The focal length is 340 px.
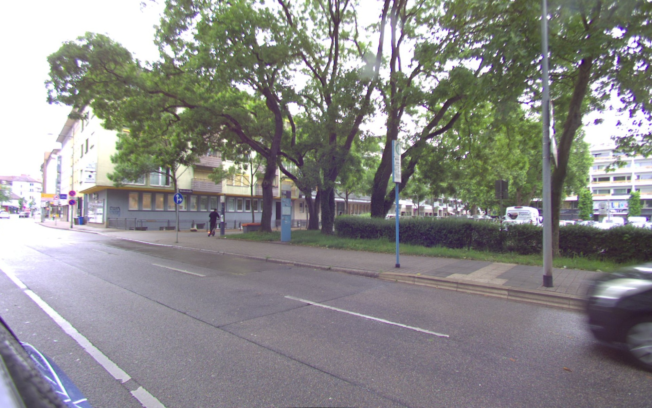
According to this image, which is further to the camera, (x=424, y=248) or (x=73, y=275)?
(x=424, y=248)

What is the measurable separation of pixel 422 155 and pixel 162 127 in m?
16.3

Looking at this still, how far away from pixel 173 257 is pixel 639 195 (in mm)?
89253

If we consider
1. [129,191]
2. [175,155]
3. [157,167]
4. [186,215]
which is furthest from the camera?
[186,215]

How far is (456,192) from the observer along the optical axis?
21.7 metres

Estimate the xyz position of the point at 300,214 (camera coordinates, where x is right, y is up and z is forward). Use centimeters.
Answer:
(-314, -176, 5265)

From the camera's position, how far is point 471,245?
13.5m

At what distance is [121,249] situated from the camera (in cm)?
1513

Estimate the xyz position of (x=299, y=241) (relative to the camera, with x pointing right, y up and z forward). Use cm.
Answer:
(-102, -172, 1569)

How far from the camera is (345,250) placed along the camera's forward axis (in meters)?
13.5

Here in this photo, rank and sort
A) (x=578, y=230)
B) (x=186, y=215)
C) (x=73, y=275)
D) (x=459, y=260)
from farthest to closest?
1. (x=186, y=215)
2. (x=578, y=230)
3. (x=459, y=260)
4. (x=73, y=275)

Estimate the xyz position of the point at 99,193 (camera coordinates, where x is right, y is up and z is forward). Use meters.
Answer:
(-22.78, 0.90, 34.87)

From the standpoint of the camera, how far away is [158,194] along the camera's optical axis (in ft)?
117

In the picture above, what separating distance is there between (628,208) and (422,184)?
8605 centimetres

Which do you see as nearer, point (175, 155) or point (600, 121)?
point (600, 121)

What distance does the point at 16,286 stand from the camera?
266 inches

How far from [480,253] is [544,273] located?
3.42m

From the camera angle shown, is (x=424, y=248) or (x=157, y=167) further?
(x=157, y=167)

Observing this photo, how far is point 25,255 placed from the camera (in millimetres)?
11874

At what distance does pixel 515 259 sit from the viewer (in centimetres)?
997

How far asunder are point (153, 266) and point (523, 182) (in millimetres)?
45559

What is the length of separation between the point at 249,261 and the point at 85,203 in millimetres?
40953

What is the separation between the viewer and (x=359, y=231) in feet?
54.8
